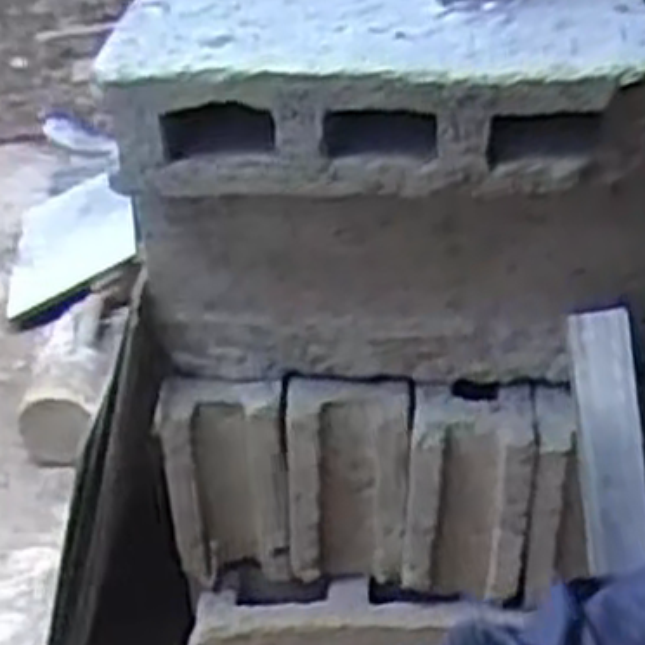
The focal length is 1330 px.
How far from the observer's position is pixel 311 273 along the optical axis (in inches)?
41.94

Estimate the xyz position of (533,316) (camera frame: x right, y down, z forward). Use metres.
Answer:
(0.169, -0.005, 1.061)

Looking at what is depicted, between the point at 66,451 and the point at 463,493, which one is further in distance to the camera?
the point at 66,451

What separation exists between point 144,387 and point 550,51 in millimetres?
436

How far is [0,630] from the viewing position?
143.0cm

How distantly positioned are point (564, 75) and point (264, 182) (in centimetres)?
22.4

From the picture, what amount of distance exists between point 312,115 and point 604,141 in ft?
0.68

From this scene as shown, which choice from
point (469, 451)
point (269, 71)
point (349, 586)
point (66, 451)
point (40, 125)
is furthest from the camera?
point (40, 125)

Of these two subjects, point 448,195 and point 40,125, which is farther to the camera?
point 40,125

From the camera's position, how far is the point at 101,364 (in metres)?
1.74

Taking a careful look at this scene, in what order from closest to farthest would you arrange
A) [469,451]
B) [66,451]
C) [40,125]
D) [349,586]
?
[469,451] < [349,586] < [66,451] < [40,125]

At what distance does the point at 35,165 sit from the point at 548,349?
5.246ft

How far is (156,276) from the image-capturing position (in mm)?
1059

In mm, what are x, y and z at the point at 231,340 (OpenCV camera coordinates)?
(-73, 14, 1088)

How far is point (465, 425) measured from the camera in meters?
1.06

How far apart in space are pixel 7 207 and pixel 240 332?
4.400ft

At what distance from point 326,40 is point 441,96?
0.10 meters

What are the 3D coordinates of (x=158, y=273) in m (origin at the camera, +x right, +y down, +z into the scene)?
(-0.129, -0.039, 1.061)

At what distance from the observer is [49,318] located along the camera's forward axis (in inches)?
78.36

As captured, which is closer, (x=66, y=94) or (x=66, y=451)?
(x=66, y=451)

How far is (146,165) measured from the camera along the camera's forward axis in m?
0.92

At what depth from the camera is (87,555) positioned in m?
1.23

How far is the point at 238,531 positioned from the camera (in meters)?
1.15
